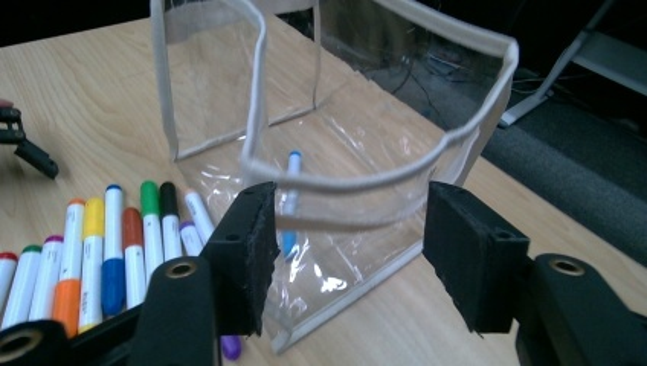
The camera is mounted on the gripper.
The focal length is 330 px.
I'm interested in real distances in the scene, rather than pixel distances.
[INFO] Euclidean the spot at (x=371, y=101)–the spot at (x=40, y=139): 16.5 inches
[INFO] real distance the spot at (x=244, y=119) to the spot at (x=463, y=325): 13.5 inches
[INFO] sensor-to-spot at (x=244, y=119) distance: 17.2 inches
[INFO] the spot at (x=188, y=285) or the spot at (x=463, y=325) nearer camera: the spot at (x=188, y=285)
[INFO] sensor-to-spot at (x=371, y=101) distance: 19.6 inches
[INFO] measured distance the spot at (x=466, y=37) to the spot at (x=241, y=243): 8.0 inches
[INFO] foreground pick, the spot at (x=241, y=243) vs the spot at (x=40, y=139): the spot at (x=241, y=243)
